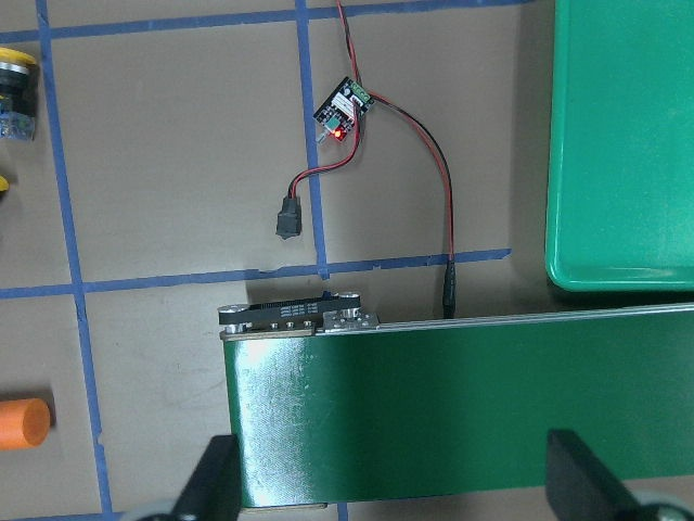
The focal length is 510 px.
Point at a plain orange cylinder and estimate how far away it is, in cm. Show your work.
Position in the image: (25, 418)
Opposite edges: (25, 399), (25, 448)
Size in the image = 448 - 399 = 49 px
Real size ~ 4.5 cm
Distance from the camera = focal length * real size / size in the image = 510 * 4.5 / 49 = 46.8 cm
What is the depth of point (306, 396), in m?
0.423
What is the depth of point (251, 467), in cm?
43.2
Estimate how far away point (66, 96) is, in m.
0.464
